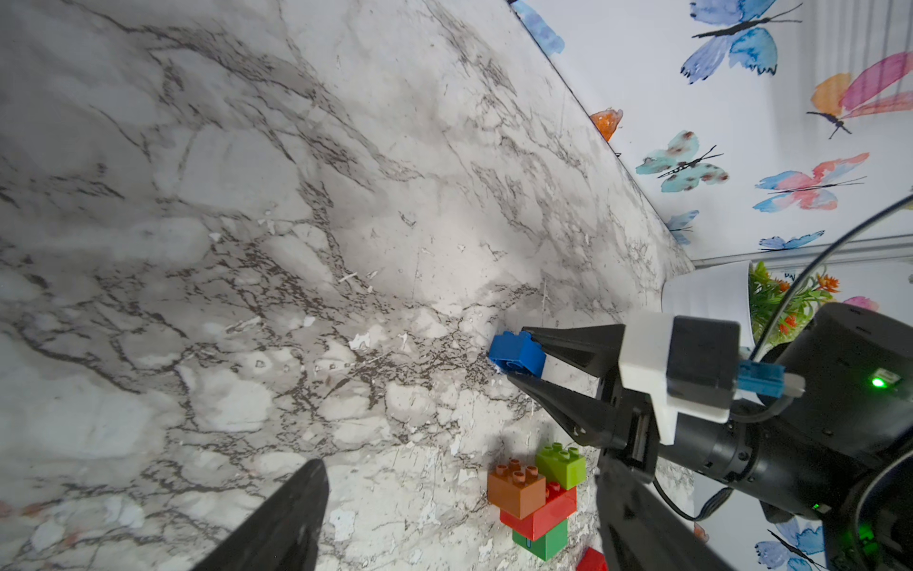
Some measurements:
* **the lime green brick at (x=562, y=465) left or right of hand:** right
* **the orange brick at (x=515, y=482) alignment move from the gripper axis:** right by 4.0 cm / down by 13.4 cm
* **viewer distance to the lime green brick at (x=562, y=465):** 26.7 cm
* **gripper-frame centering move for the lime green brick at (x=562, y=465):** right by 8.5 cm / down by 15.4 cm
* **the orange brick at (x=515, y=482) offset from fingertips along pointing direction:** 8.7 cm
